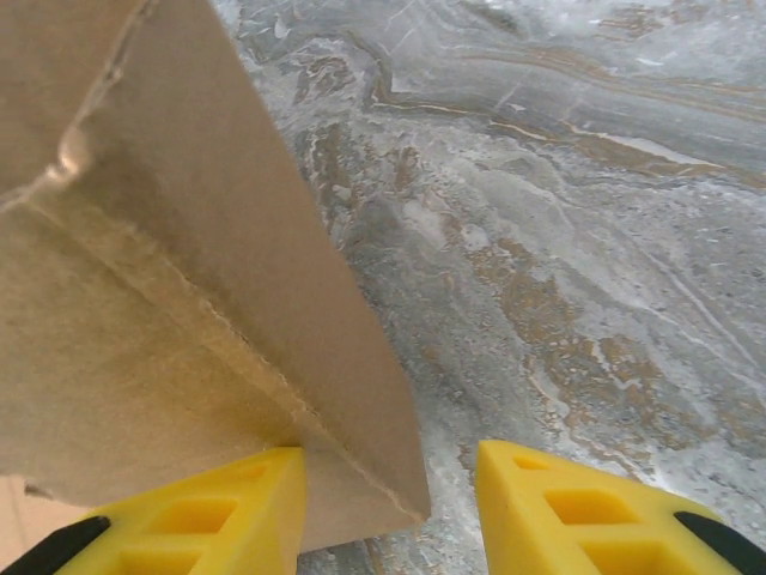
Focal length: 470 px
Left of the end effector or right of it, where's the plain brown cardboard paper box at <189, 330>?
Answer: left
